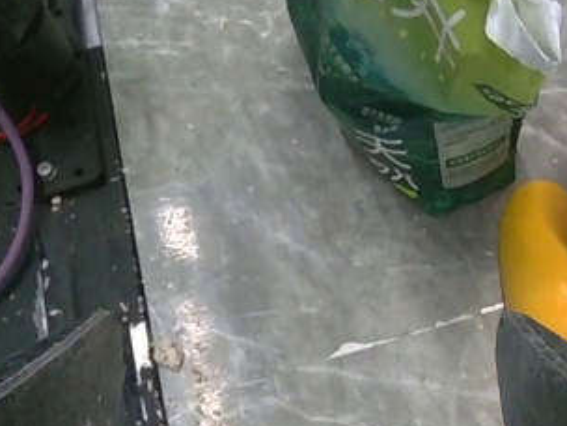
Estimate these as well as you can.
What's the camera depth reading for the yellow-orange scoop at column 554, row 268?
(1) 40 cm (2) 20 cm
1
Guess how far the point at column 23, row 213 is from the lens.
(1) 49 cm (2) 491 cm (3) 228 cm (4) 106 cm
1
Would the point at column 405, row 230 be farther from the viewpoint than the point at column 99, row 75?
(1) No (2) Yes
1
